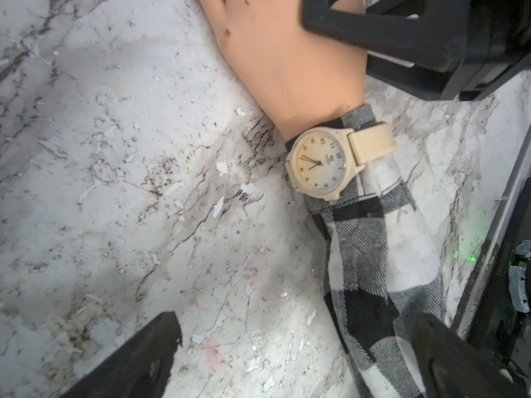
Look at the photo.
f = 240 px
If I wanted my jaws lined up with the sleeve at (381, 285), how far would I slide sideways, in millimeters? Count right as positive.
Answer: 46
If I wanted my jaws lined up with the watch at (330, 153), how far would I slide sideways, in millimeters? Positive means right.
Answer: 19
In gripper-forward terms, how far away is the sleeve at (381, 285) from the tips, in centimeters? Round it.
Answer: 3
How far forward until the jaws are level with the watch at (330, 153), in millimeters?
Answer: 56
